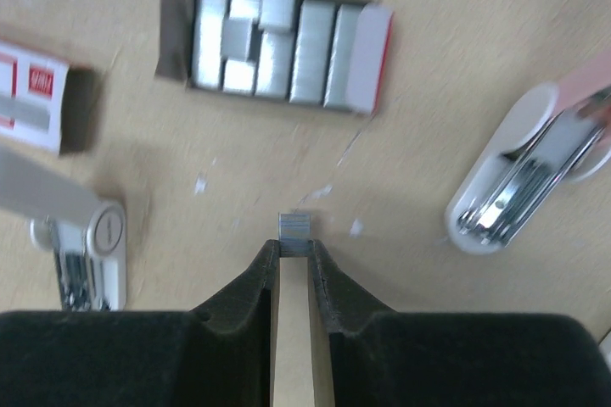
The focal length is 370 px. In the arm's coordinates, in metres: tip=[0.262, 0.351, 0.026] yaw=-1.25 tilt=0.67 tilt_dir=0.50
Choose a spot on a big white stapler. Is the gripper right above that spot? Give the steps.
Big white stapler: at (564, 126)
Spot straight below the gripper: (299, 235)
Gap right in the image: about 0.092 m
Gap up in the image: about 0.049 m
Image right, in the arm's axes = (cos(yaw), sin(yaw)) = (cos(-1.25), sin(-1.25)) = (0.315, -0.949)
Image up, in the arm's axes = (-sin(yaw), cos(yaw)) = (0.949, 0.315)
Move = gap right * image right + gap up * image up = 0.092 * (0.315, -0.949) + 0.049 * (0.949, 0.315) = (0.075, -0.072) m
New position = tip + move = (0.262, 0.351) + (0.075, -0.072) = (0.337, 0.279) m
Length of the move = sqrt(0.075^2 + (-0.072)^2) = 0.104 m
Lined up (within 0.02 m)? 0.104 >= 0.02, so no
